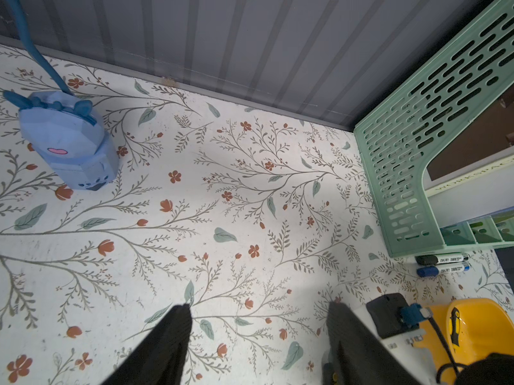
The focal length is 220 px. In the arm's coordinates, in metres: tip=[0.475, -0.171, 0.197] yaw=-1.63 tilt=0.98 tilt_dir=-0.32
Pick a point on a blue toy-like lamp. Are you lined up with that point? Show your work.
Blue toy-like lamp: pixel (68, 143)
Where the gripper would land if lowered vertically: (199, 310)
Gap right in the picture: about -0.132 m
Gap up in the picture: about 0.116 m
Picture right, in the arm's axes = (cos(yaw), sin(yaw)) = (cos(-1.63), sin(-1.63)) = (-0.059, -0.998)
Picture up, in the arm's axes = (-sin(yaw), cos(yaw)) = (0.998, -0.059)
Move = gap right * picture right + gap up * picture up = -0.132 * (-0.059, -0.998) + 0.116 * (0.998, -0.059) = (0.124, 0.125) m
Goal = tip + move = (0.475, -0.171) + (0.124, 0.125) = (0.599, -0.046) m
Length of the move = sqrt(0.124^2 + 0.125^2) = 0.176 m
Lined up (within 0.02 m)? 0.176 >= 0.02, so no
